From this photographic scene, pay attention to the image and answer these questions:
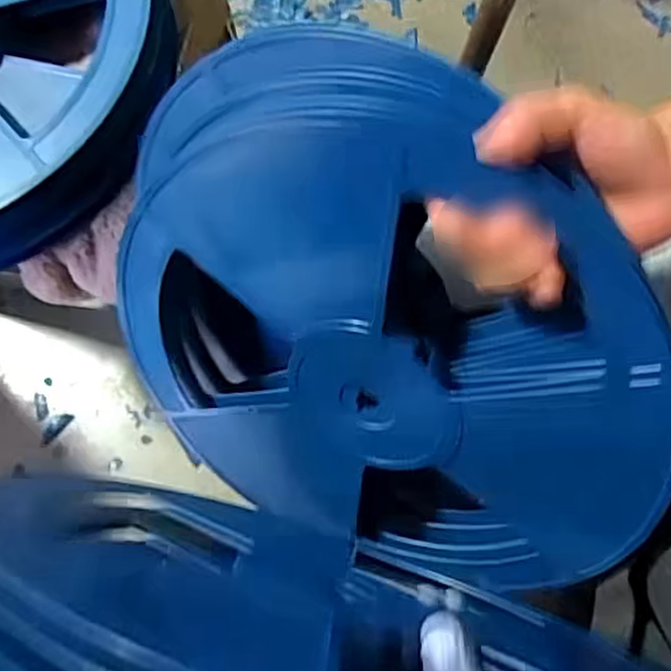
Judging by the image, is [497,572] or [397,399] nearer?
[397,399]

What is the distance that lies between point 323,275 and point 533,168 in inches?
4.64

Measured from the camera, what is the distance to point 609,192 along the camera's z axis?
33.2 centimetres

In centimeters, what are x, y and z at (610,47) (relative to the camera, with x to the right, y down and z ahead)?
(33.7, -35.3, 86.8)

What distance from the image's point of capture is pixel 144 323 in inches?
17.76

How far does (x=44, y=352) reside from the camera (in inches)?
31.15

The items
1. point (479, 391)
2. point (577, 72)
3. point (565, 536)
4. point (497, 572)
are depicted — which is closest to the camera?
point (479, 391)

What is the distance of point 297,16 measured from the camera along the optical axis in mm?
893

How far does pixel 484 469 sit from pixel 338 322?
4.62 inches

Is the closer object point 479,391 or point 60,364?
point 479,391

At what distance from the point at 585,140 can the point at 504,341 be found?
4.44 inches

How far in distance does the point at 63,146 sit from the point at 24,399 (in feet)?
1.283

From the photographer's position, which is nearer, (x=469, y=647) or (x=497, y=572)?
(x=469, y=647)

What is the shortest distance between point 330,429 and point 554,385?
0.140m

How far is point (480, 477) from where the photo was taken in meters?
0.418

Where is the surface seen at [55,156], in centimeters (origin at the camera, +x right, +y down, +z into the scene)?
(-17.2, -11.1, 46.8)

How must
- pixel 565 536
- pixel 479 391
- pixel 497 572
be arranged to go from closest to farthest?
pixel 479 391
pixel 565 536
pixel 497 572

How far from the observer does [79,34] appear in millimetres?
528

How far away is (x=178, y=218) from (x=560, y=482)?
0.249m

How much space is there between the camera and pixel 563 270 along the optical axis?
321 millimetres

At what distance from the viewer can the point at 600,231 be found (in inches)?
12.99

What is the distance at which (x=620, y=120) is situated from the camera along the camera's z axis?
32.0 cm

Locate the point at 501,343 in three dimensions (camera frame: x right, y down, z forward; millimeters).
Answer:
(87, 4, 384)
